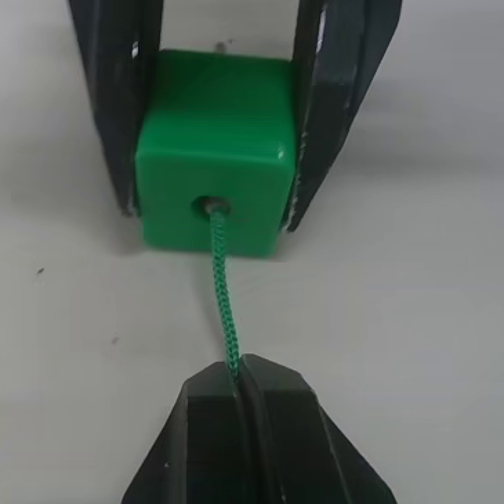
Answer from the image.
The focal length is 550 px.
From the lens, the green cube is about 9.3 centimetres away.
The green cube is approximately 2.7 centimetres in width.
